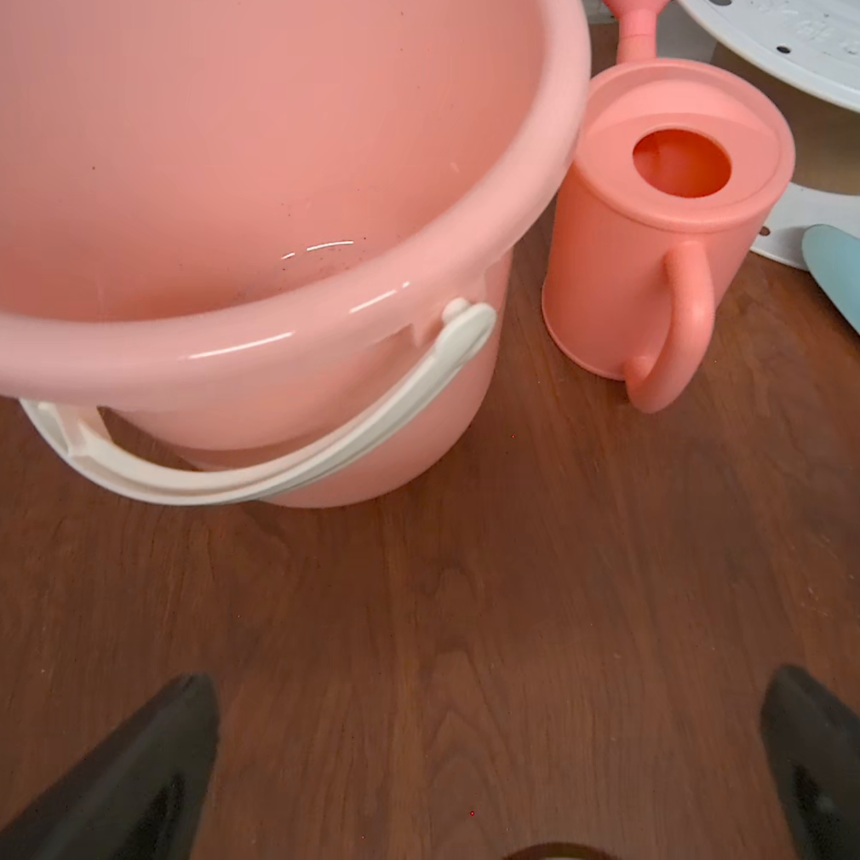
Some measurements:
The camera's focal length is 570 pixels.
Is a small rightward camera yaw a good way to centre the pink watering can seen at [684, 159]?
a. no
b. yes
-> b. yes
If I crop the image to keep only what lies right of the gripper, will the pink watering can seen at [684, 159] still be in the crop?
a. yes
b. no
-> a. yes
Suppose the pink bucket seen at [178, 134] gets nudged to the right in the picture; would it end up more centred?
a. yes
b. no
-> a. yes
